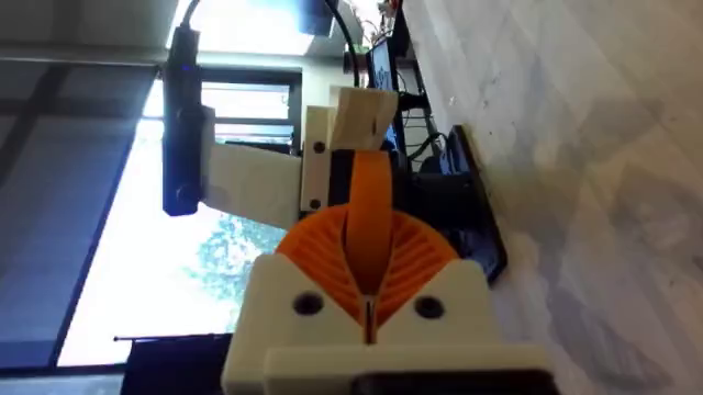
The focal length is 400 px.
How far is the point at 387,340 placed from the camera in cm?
10.5

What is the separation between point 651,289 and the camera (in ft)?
0.75

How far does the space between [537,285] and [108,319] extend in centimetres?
319.0

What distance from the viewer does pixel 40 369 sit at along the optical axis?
2577 millimetres

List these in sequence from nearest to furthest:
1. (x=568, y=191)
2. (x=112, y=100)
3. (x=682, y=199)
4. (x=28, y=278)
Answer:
(x=682, y=199), (x=568, y=191), (x=28, y=278), (x=112, y=100)

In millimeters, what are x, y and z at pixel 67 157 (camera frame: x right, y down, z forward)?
(-2462, -294, 3420)

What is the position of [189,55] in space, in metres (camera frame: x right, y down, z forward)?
(-0.138, -0.114, 0.333)

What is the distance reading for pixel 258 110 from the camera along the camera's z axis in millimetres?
4227

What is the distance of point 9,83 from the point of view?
12.377ft

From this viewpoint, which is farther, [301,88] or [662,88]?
[301,88]

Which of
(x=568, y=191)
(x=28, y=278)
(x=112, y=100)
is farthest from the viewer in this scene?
(x=112, y=100)

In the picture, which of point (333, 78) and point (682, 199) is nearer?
point (682, 199)

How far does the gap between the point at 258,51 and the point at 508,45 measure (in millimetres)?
4331

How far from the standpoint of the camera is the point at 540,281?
33.8 centimetres

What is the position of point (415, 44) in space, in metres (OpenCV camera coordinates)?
(0.116, -0.288, 0.782)

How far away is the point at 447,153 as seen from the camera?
0.56m

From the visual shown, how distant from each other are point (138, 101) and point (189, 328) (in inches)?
89.71

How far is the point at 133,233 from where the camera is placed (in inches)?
123.41

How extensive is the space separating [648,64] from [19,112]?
469.9cm

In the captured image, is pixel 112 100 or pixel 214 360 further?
pixel 112 100

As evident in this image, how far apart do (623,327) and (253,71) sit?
4.46 meters

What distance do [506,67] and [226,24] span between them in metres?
4.13

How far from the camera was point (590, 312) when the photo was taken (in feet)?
0.91
